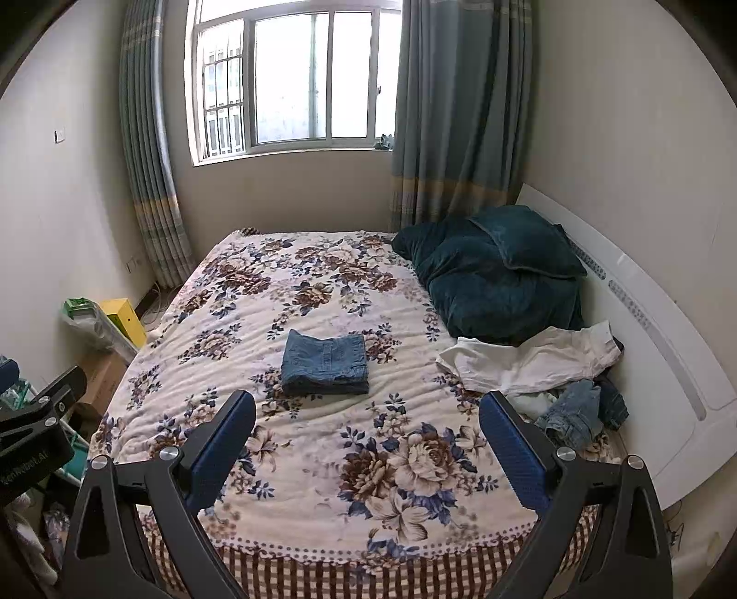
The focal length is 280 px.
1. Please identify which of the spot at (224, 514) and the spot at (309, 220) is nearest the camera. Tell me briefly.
The spot at (224, 514), by the look of it.
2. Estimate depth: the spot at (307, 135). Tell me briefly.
1.4m.
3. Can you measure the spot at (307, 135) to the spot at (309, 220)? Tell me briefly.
They're about 0.5m apart.
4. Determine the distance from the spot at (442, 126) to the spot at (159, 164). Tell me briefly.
My estimate is 1.7m.
